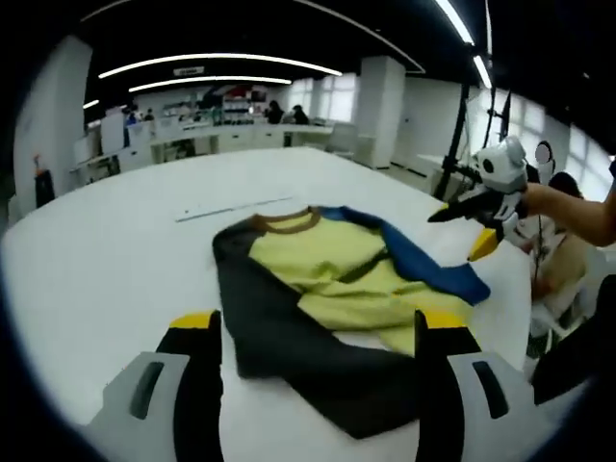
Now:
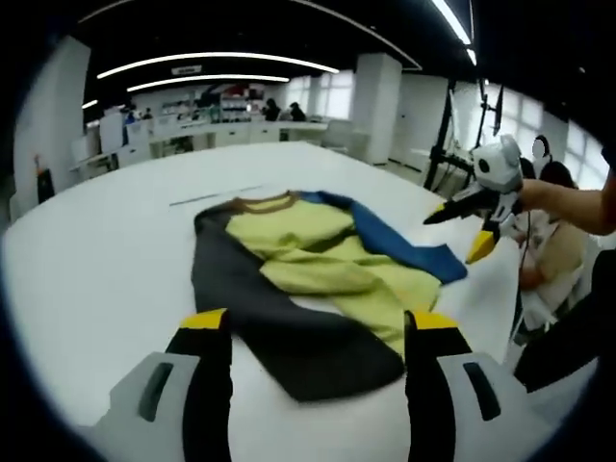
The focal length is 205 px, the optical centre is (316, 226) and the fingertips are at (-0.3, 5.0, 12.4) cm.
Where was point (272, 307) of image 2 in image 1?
[316, 346]
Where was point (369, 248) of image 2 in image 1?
[404, 275]
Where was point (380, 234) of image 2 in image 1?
[412, 257]
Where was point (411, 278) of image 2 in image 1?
[445, 305]
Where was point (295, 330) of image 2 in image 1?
[341, 369]
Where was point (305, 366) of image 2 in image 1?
[359, 405]
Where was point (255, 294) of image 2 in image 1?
[295, 331]
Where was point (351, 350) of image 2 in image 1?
[402, 384]
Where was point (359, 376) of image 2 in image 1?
[410, 407]
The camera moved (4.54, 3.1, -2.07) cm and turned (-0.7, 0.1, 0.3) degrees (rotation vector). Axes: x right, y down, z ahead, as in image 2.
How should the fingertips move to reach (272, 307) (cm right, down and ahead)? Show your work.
In image 1: (316, 346)
Lens distortion: too large to triangulate
Estimated depth ≈ 17.7 cm
Right of the camera ≈ -4.1 cm
Down from the camera ≈ 7.5 cm
Offset = (right, down, depth) - fingertips = (-4.1, 7.5, 17.7) - (-0.3, 5.0, 12.4) = (-3.8, 2.5, 5.3) cm
Is that point where the fingertips would close? no
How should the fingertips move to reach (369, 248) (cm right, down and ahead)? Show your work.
In image 1: (404, 275)
Lens distortion: too large to triangulate
Estimated depth ≈ 28.4 cm
Right of the camera ≈ 7.5 cm
Down from the camera ≈ 3.1 cm
Offset = (right, down, depth) - fingertips = (7.5, 3.1, 28.4) - (-0.3, 5.0, 12.4) = (7.8, -1.9, 16.0) cm
Is that point where the fingertips would close? no
